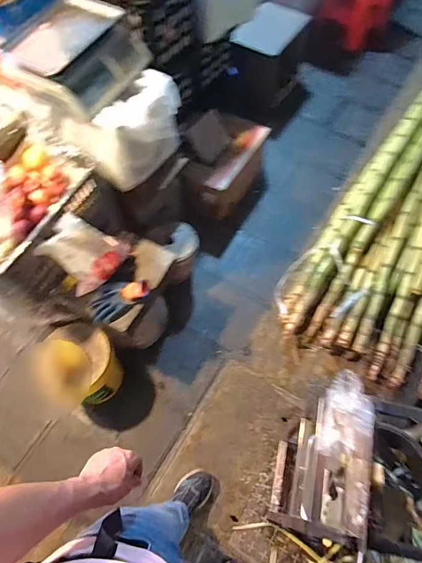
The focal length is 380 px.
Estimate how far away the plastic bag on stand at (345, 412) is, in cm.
77.7
